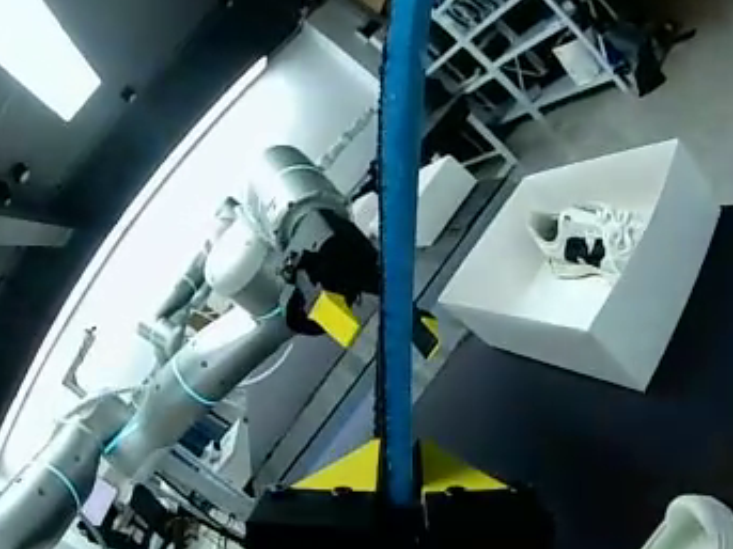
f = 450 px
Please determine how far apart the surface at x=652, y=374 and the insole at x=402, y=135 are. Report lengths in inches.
20.6in
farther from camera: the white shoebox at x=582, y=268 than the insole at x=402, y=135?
yes
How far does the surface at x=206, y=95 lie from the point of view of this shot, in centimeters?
437.9cm
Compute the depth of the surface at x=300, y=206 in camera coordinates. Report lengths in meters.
0.466m
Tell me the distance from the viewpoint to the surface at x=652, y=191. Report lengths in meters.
0.538m
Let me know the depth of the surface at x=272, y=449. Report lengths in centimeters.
141.1cm
